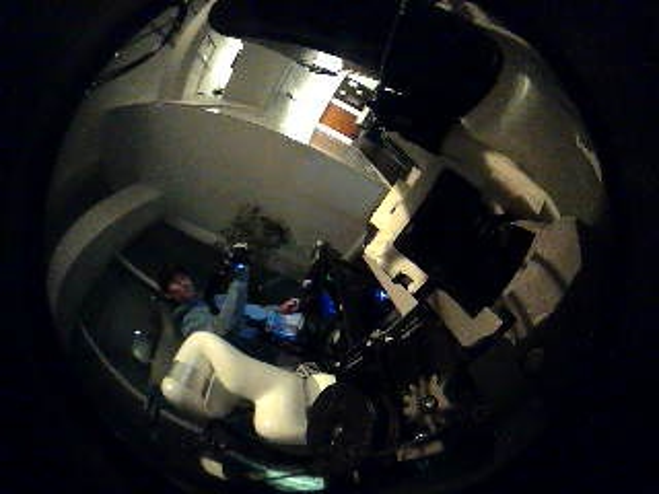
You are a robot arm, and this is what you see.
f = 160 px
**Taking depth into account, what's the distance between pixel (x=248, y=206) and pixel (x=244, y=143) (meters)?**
Just about 0.80 m.

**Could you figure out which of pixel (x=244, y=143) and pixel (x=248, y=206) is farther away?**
That's pixel (x=248, y=206).

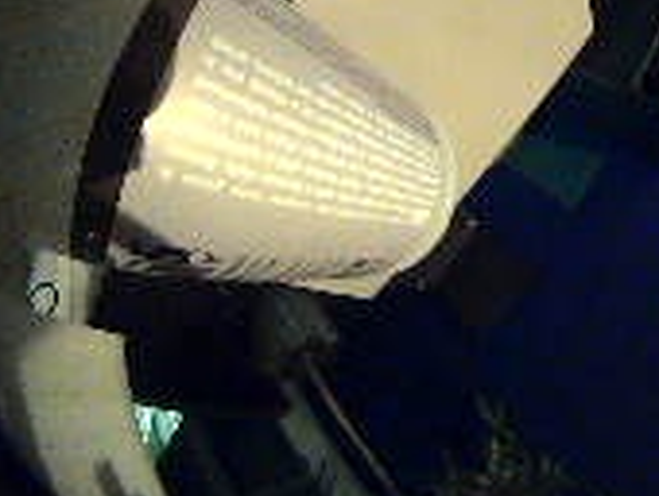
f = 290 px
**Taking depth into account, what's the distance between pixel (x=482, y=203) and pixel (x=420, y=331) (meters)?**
Just about 0.89 m.

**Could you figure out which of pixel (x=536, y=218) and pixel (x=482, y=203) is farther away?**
That's pixel (x=482, y=203).

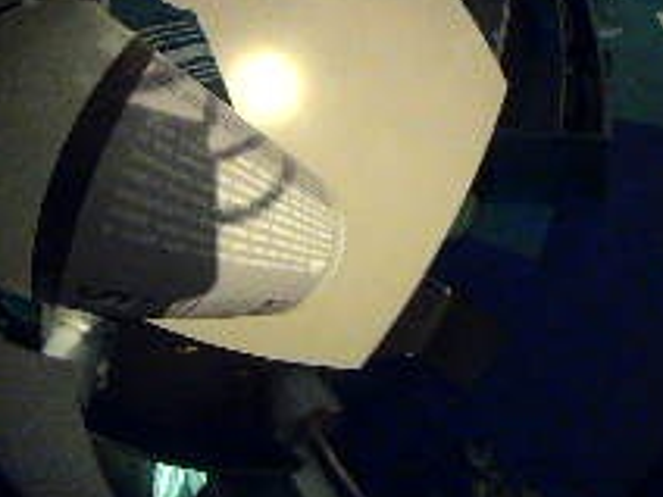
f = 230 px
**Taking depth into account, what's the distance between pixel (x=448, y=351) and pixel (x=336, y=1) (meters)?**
Just about 1.61 m.

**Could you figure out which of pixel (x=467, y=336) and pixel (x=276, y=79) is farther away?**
That's pixel (x=467, y=336).

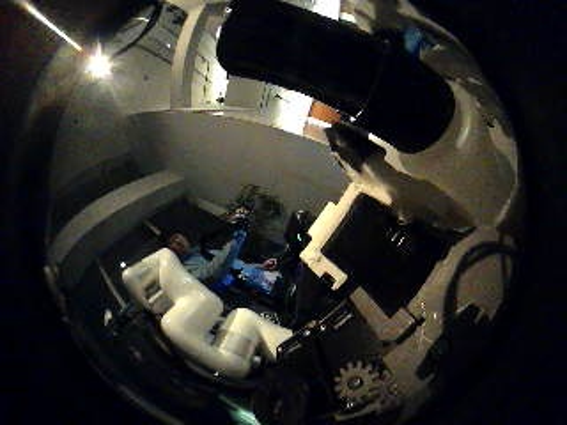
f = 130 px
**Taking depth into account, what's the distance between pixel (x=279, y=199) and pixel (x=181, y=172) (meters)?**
Just about 2.24 m.

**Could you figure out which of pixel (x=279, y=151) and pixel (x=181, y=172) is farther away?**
That's pixel (x=181, y=172).

